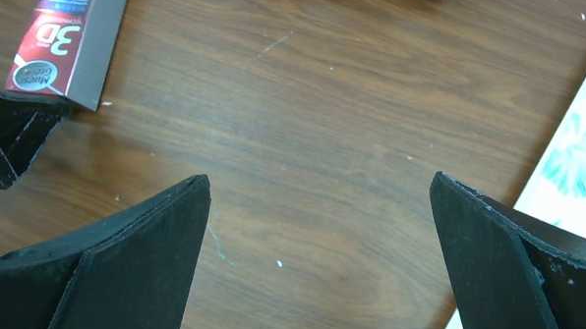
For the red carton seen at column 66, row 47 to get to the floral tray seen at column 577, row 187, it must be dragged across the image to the right.
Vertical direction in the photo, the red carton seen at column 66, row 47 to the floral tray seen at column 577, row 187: down.
